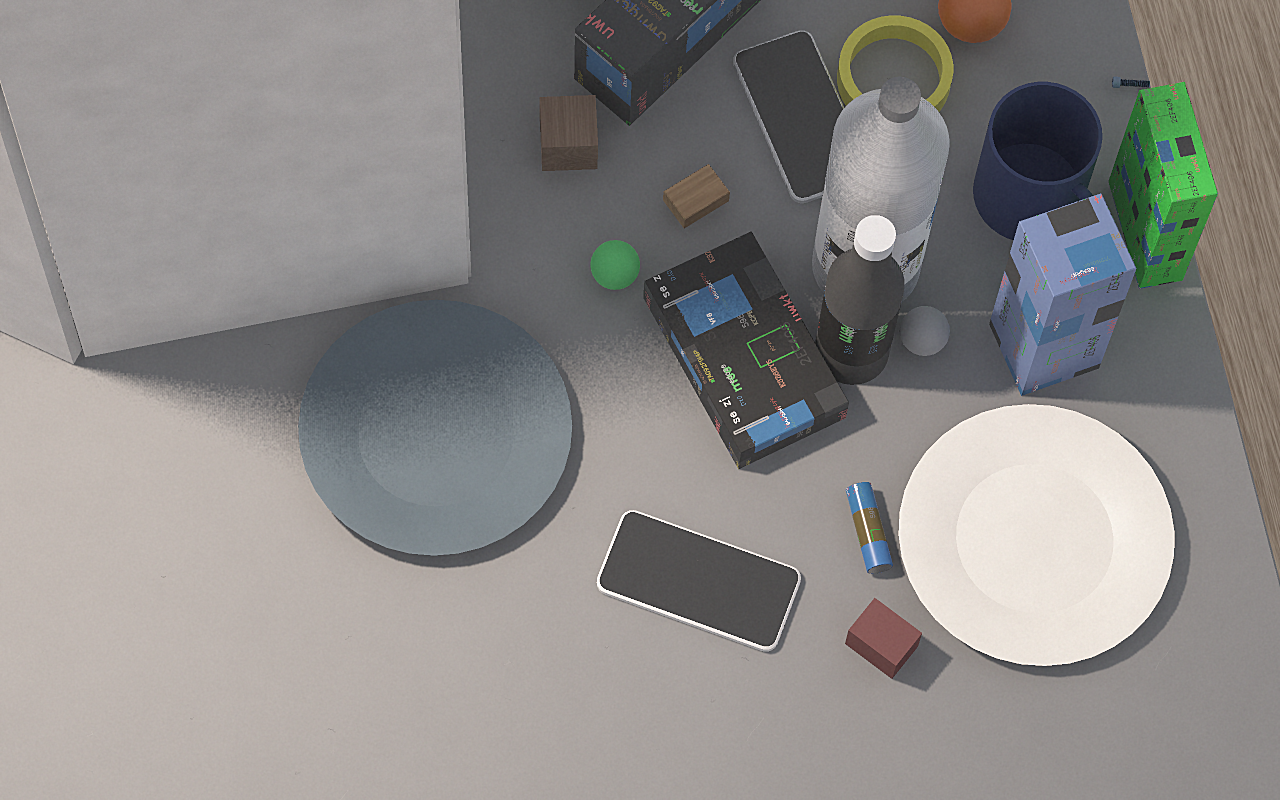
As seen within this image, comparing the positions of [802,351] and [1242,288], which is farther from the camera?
[1242,288]

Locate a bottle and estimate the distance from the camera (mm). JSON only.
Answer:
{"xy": [883, 175], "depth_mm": 2775}

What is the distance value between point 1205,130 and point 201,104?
1.580 m

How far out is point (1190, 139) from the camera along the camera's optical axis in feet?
9.435

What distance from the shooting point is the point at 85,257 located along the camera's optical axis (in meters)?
2.798

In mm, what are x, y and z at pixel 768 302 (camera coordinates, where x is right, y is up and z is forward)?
(102, 78, 2964)

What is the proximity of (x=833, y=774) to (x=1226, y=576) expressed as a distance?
13.86 inches

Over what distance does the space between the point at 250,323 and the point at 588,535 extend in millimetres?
323

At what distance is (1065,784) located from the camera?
286.4 cm

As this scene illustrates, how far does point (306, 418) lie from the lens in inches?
115.66

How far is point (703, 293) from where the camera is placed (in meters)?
2.965

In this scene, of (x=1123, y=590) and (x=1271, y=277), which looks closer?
(x=1123, y=590)

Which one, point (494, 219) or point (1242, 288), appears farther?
point (1242, 288)

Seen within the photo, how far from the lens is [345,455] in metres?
2.938

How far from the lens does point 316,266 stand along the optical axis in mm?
2907

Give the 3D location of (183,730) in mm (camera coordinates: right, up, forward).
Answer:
(-351, -254, 2862)

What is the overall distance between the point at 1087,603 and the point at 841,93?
47.6cm

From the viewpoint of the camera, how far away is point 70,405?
295.7 centimetres

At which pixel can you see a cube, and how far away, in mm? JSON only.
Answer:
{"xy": [568, 133], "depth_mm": 3004}
